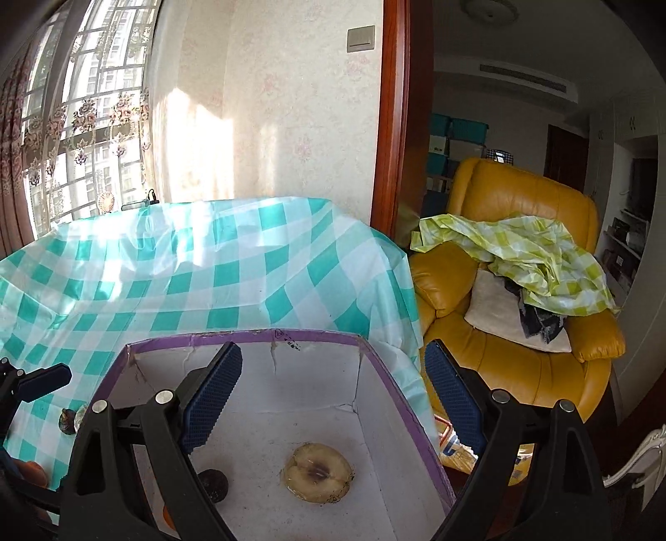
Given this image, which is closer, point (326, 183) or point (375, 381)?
point (375, 381)

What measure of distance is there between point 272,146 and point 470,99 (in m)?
4.027

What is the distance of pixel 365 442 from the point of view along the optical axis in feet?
0.769

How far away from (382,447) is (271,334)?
0.488 feet

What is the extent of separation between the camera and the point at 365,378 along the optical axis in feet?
0.755

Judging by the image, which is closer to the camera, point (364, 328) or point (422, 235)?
point (364, 328)

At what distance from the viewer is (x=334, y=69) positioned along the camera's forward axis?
569mm

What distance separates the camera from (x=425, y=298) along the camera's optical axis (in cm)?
75.1

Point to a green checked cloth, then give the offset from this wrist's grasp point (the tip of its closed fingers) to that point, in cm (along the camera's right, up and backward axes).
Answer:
(533, 250), offset (70.2, 12.9, -57.6)

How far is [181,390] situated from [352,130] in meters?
0.718

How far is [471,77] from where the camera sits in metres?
2.746

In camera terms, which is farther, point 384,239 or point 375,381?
point 384,239

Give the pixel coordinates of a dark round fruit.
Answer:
[213,485]

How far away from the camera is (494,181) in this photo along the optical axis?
969 millimetres

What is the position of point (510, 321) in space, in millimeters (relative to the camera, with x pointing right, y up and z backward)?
(572, -148, -687)

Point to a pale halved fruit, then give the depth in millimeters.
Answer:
[319, 472], 178 millimeters

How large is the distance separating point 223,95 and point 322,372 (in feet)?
3.920

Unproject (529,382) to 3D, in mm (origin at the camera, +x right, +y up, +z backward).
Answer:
(566, -308, -537)

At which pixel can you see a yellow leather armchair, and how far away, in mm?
(451, 281), 788 mm

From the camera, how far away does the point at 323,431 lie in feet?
0.807

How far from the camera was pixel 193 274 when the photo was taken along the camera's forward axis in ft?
1.612
